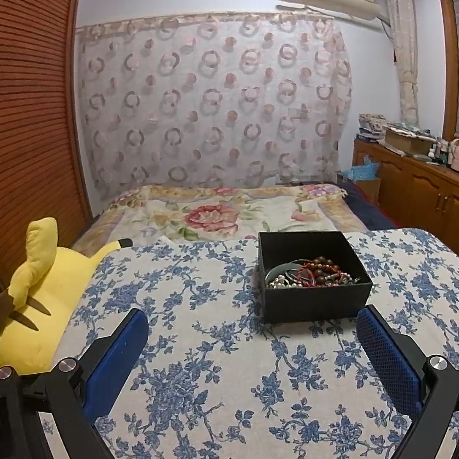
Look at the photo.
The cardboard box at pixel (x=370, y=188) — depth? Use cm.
187.8 centimeters.
